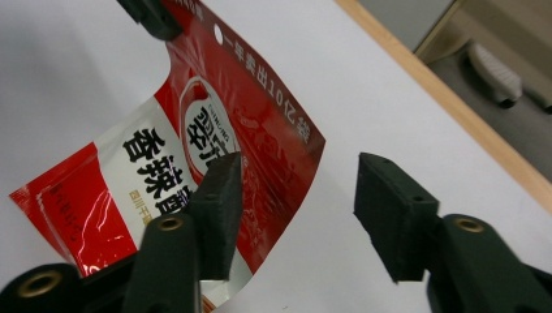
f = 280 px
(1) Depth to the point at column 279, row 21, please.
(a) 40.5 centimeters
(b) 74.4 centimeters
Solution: (a) 40.5 centimeters
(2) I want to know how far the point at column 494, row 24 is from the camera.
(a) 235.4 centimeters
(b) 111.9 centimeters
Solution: (b) 111.9 centimeters
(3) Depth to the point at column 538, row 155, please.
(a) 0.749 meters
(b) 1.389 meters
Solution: (b) 1.389 meters
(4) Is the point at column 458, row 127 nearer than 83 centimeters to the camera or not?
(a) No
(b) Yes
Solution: (b) Yes
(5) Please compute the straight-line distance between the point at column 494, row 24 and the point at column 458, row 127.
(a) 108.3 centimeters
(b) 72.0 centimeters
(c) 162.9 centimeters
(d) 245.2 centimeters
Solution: (a) 108.3 centimeters
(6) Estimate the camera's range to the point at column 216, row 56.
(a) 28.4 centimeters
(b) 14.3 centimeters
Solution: (b) 14.3 centimeters
